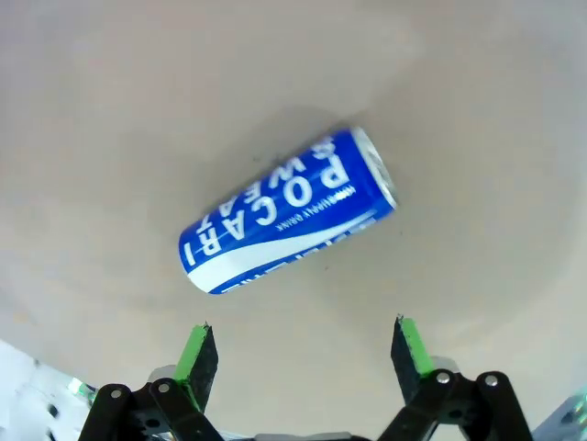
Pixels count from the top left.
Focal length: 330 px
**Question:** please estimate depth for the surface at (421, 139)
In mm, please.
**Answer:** 182mm

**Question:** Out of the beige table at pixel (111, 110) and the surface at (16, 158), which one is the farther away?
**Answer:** the surface at (16, 158)

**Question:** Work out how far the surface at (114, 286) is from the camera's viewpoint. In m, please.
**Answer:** 0.295m

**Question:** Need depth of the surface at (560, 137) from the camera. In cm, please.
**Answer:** 16.0cm

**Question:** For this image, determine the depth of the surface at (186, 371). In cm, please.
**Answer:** 10.7cm

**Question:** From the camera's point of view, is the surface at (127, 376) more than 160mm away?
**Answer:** yes

